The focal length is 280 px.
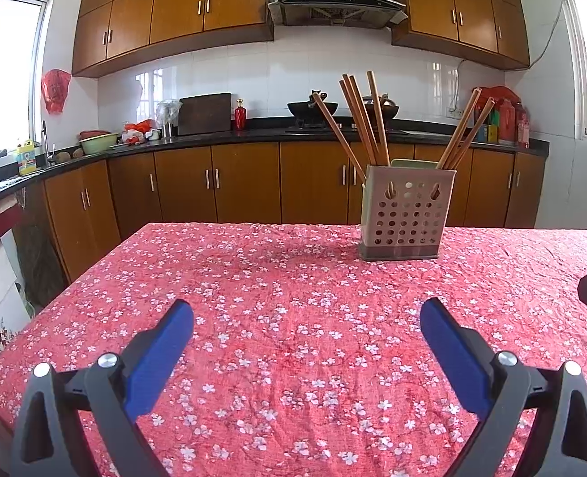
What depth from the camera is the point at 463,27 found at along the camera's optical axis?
1210 mm

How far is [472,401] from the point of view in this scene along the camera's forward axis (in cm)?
5.9

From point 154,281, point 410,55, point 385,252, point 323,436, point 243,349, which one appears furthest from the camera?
point 410,55

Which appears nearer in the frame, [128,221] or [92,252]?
[92,252]

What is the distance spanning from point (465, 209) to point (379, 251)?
59.85 inches

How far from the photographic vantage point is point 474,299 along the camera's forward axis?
0.294m

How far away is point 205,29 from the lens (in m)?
1.319

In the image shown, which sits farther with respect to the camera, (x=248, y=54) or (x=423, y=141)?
(x=248, y=54)

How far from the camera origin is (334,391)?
20.2 cm

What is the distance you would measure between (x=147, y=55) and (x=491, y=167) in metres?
2.607

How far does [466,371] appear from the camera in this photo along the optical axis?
67 mm

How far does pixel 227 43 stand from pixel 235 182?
113.4 centimetres

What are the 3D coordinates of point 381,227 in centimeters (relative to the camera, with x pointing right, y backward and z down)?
(12.9, -38.8, -1.5)

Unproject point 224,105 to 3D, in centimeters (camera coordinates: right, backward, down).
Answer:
(-51.5, -181.2, -97.2)

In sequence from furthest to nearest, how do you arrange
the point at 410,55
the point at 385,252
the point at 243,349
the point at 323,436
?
the point at 410,55 > the point at 385,252 > the point at 243,349 > the point at 323,436

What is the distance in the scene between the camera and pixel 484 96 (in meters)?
1.584

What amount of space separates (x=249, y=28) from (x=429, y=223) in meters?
1.727

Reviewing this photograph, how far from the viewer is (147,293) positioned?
33.0 cm

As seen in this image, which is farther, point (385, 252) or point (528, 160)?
point (528, 160)

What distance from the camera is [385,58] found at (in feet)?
5.503

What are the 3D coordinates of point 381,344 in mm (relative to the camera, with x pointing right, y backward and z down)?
(86, -250, 106)

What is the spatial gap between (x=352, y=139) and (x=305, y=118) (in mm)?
368

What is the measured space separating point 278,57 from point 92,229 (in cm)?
174.0
